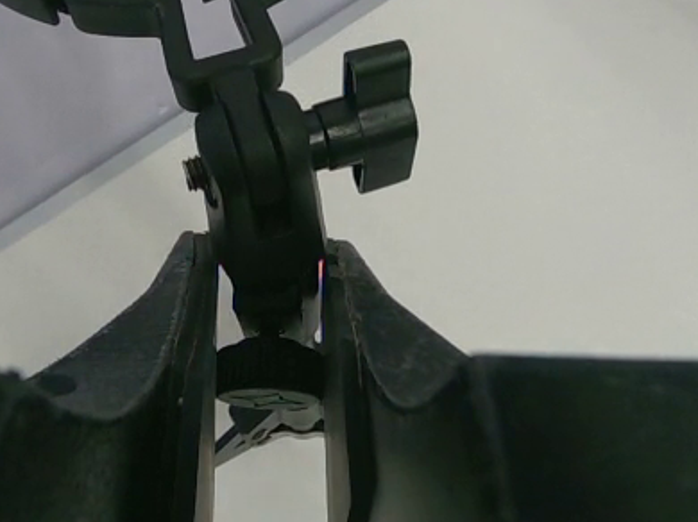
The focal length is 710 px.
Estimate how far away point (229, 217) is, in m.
0.117
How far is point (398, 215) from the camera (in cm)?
33.2
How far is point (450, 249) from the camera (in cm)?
32.4
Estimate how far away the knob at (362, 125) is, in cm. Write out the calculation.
Actual size ≈ 2.5 cm
Opposite edges: (355, 51), (369, 189)
Size in pixels = √((369 − 355)² + (189 − 51)²) = 139 px
Depth = focal length × actual size ÷ size in pixels = 710 × 2.5 ÷ 139 = 12.8 cm
